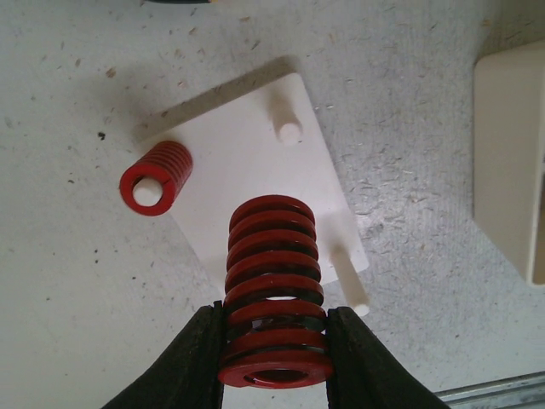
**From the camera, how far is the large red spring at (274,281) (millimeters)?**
89

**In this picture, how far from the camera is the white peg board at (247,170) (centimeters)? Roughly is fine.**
23

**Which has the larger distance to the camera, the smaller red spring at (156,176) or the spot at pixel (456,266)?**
spot at pixel (456,266)

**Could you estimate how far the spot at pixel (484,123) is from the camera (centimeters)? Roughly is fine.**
22

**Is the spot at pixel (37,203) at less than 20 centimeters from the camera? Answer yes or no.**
no

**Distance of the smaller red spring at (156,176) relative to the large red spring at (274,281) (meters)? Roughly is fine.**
0.11

